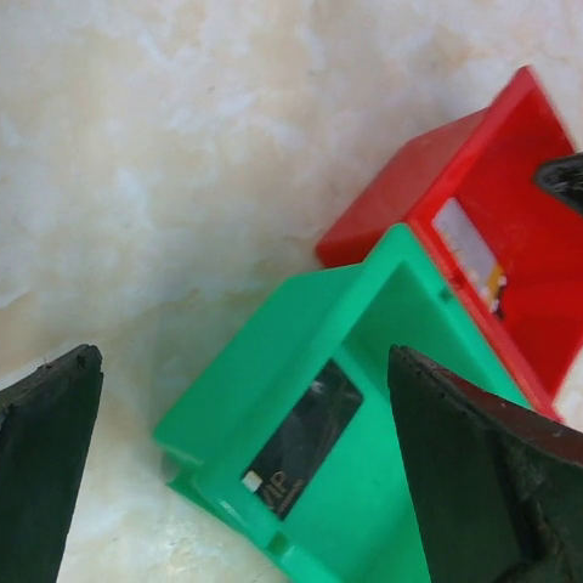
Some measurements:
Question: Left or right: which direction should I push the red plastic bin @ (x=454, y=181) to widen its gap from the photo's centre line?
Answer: Right

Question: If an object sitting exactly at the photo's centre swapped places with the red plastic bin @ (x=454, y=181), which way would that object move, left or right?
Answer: Right

